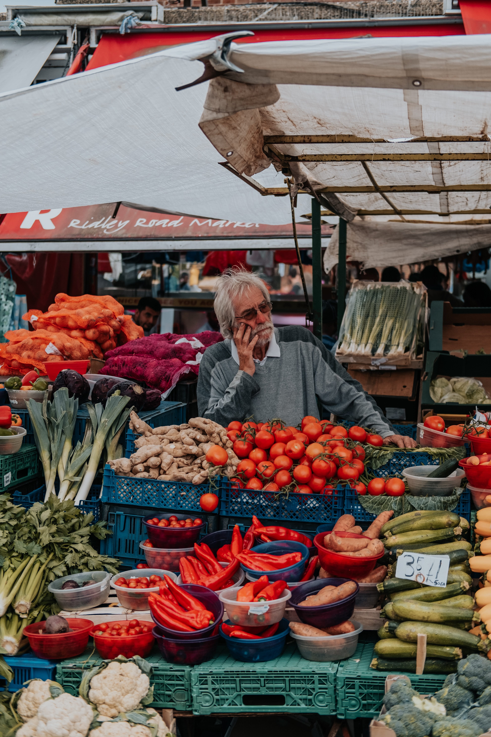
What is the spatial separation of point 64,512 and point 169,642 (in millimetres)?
1218

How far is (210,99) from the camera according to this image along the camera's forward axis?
9.27 ft

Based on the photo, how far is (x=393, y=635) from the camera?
2656 mm

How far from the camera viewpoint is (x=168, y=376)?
4.89m

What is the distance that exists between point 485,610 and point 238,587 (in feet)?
3.39

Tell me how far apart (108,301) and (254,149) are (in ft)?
8.43

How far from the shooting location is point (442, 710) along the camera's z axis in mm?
2309

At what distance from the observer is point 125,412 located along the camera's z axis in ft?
13.2

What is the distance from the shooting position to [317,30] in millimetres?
7625

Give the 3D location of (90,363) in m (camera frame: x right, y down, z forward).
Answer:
(-1.26, -0.04, 5.24)

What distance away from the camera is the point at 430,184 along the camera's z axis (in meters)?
5.40

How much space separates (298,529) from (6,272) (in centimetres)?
790

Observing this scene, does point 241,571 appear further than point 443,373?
No

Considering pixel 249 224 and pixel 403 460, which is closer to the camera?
pixel 403 460

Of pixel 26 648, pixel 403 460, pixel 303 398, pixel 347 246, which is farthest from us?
pixel 347 246

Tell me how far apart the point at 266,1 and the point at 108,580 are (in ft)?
24.9

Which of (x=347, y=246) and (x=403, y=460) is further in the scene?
(x=347, y=246)

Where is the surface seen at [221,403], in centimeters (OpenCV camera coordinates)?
(-15, 23, 411)

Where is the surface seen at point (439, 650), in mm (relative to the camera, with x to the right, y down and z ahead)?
(769, 1118, 2553)

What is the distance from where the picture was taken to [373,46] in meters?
2.44

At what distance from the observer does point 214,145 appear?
3418 mm

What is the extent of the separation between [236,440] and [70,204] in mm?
2631

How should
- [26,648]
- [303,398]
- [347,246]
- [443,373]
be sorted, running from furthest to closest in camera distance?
[347,246], [443,373], [303,398], [26,648]
